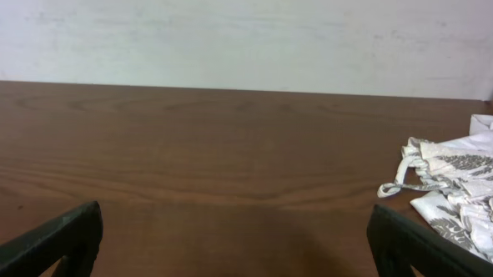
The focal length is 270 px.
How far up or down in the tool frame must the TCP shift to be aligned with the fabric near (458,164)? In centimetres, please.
It's 12.8 cm down.
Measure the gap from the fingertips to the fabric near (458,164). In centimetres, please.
Distance is 40.7 cm.
